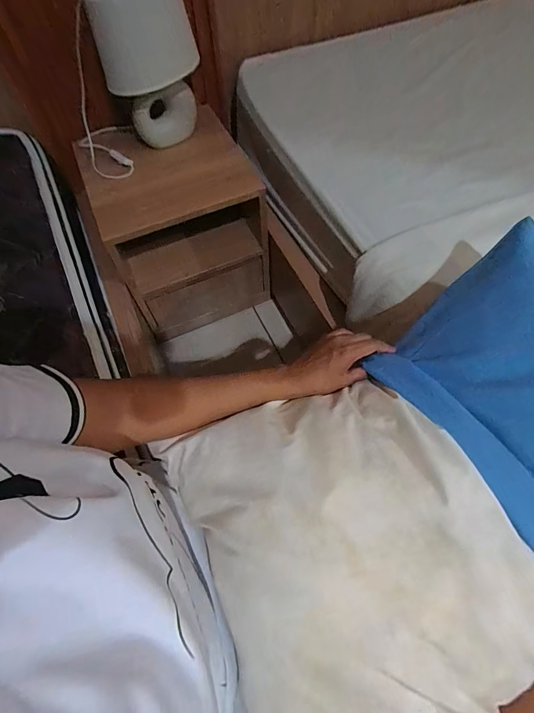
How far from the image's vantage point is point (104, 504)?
24.1 centimetres

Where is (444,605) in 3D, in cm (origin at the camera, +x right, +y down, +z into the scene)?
(14.8, 20.7, 31.5)

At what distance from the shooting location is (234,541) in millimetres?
358

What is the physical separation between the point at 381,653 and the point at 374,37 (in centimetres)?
134.8

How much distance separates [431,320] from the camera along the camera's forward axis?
0.49m

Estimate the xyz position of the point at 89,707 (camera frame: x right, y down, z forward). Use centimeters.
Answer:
(-9.0, 17.7, 19.1)

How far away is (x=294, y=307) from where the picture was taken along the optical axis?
1.17 m

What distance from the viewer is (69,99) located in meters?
0.91

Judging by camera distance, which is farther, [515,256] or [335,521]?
[515,256]

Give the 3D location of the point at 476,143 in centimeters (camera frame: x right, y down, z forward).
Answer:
(50.3, -51.3, 87.1)

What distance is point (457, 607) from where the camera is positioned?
1.039 ft

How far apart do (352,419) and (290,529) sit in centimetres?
13.5

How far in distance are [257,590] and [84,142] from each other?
1093 mm

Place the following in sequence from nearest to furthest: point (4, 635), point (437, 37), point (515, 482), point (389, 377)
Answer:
point (4, 635), point (515, 482), point (389, 377), point (437, 37)

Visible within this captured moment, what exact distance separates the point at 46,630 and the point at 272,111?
4.465ft

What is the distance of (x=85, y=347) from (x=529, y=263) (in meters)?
0.72

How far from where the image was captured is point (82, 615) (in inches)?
8.30

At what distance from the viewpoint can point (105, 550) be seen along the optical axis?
0.758 feet

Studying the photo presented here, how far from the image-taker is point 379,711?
296mm

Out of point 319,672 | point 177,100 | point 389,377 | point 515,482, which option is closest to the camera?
point 319,672

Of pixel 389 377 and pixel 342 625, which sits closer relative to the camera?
pixel 342 625

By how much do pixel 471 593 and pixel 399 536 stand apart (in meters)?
0.07

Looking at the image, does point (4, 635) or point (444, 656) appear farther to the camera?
point (444, 656)
